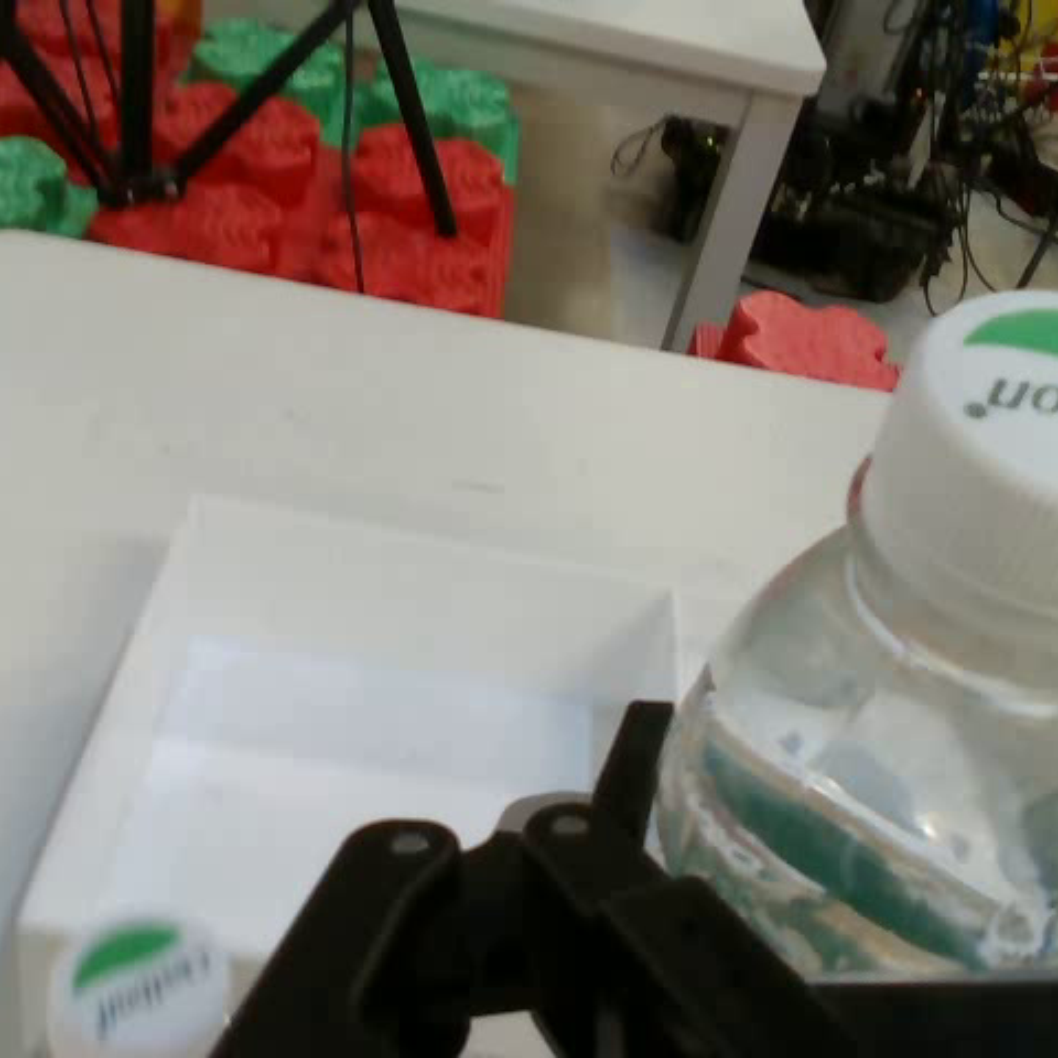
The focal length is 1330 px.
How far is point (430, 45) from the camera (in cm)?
123.2
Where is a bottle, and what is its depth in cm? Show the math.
Position in the image: (142, 990)
Edges: (49, 986), (230, 986)
Apparent size = 230 − 49 = 181 px
Physical size ≈ 3.1 cm
Distance = focal length × physical size ÷ apparent size = 1330 × 3.1 ÷ 181 = 22.8 cm
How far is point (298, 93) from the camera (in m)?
1.127
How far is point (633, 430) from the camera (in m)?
0.756
